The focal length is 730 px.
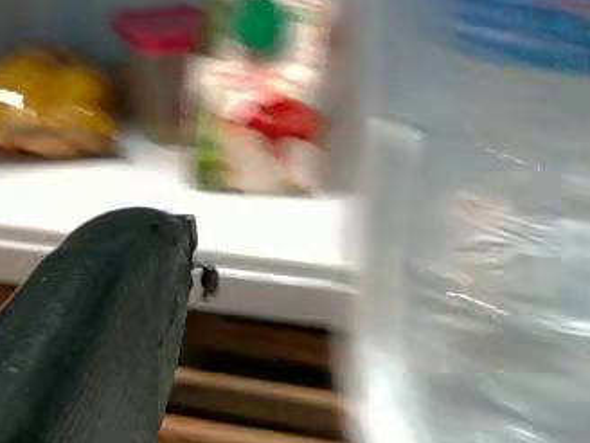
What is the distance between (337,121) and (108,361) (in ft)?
1.060

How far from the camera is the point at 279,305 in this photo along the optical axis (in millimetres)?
347

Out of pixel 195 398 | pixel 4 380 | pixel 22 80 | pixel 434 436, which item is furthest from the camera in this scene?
pixel 22 80

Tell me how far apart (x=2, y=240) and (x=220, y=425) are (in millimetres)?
151

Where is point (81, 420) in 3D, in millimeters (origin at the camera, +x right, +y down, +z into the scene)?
(-18, 17, 68)

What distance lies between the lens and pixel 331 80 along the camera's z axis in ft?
1.228

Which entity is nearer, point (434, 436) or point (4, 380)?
point (4, 380)

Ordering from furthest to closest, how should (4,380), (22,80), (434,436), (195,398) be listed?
(22,80), (195,398), (434,436), (4,380)

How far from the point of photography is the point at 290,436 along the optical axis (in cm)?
31.1

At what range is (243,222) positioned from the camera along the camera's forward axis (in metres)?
0.369

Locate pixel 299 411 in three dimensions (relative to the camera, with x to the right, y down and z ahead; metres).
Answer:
(0.003, 0.080, 0.317)

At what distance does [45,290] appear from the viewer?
7.4cm

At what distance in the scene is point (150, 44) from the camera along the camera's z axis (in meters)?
0.425

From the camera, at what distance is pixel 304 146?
37.6cm

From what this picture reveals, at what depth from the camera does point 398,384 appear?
0.192 meters

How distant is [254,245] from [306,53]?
9.9cm

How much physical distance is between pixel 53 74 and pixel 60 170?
61 millimetres

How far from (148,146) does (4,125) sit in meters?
0.078

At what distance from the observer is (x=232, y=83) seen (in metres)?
0.376

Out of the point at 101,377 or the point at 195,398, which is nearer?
the point at 101,377

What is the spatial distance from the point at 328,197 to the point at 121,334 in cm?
31.2

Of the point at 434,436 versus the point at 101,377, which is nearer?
the point at 101,377

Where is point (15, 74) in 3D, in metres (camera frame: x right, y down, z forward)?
(-0.160, -0.086, 0.437)
